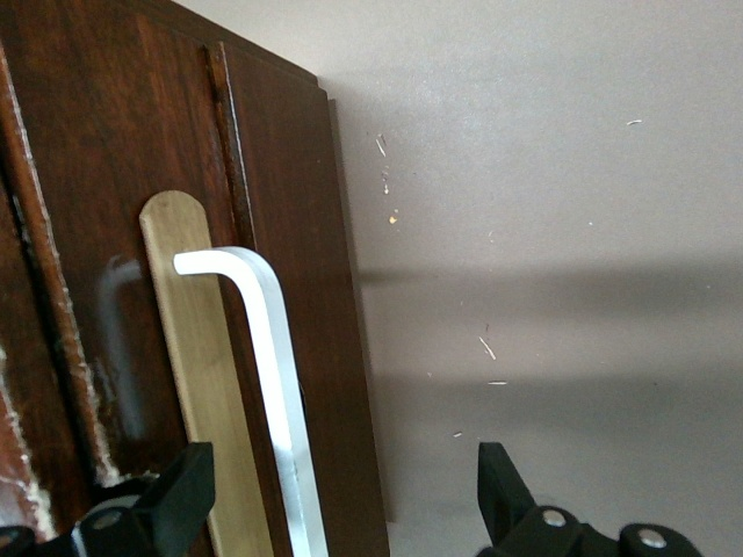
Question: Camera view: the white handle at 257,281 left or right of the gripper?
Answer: Left.

